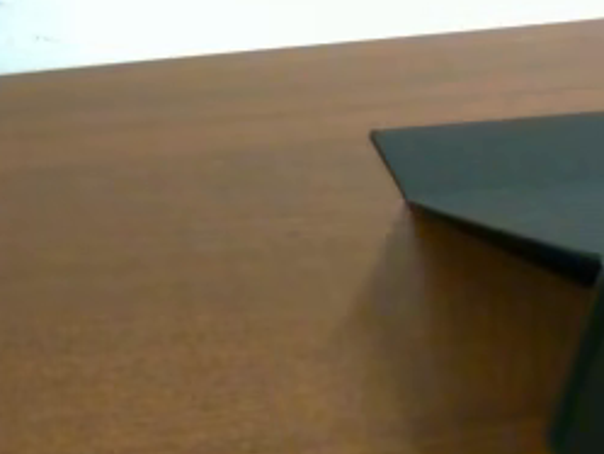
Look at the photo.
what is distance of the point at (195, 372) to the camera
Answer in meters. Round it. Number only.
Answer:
0.33
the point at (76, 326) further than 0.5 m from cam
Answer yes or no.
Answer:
no
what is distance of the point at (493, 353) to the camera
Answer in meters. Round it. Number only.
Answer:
0.36
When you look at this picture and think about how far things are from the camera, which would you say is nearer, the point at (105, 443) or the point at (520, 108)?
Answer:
point at (105, 443)
